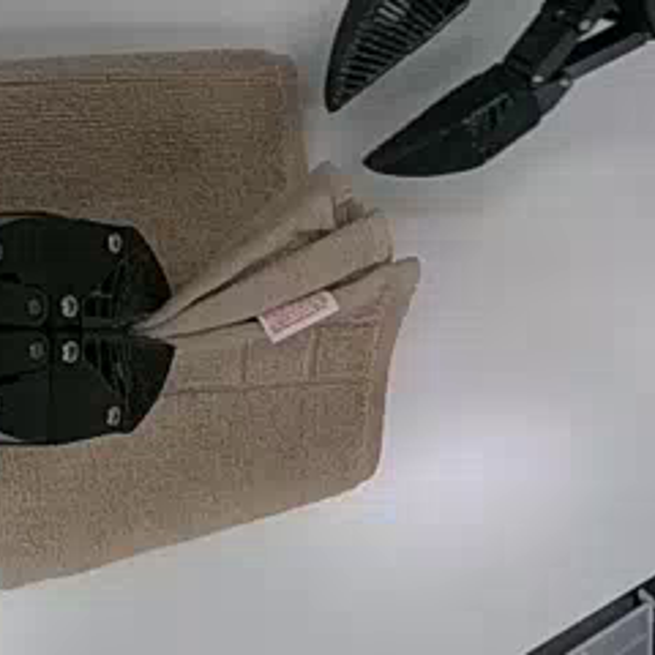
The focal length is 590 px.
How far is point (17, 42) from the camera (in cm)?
23.4
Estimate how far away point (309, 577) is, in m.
0.359
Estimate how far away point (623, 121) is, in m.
0.393
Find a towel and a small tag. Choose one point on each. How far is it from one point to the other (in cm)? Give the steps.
Towel: at (143, 140), depth ≈ 25.4 cm
Small tag: at (287, 320), depth ≈ 25.8 cm
Offset in the image plane ≈ 9.9 cm
Depth offset = 25.8 − 25.4 = 0.4 cm
Straight-line distance = √(offset in the image plane² + depth offset²) = √(9.9² + 0.4²) = 9.9 cm
